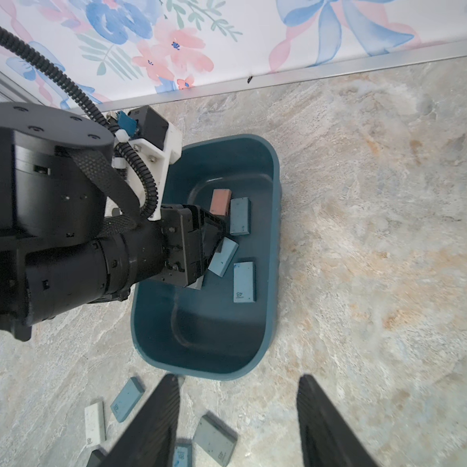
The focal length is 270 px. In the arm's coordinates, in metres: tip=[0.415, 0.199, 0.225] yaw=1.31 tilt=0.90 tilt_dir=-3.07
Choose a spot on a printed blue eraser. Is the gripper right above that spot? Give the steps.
Printed blue eraser: at (244, 282)
Where the gripper would land: (317, 363)
Offset right in the image ≈ -0.073 m
Offset up in the image ≈ 0.080 m
Image right, in the arm's axes = (cos(yaw), sin(yaw)) = (cos(1.31), sin(1.31)) = (0.258, 0.966)
Image up, in the arm's axes = (-sin(yaw), cos(yaw)) = (-0.966, 0.258)
Move = offset right · image right + offset up · image up = -0.073 · (0.258, 0.966) + 0.080 · (-0.966, 0.258) = (-0.096, -0.050) m
Target = tip + move = (0.415, 0.199) + (-0.096, -0.050) = (0.319, 0.149) m
Distance to move = √((-0.096)² + (-0.050)²) = 0.108 m
Lined up (within 0.02 m)? 0.108 ≥ 0.02, so no
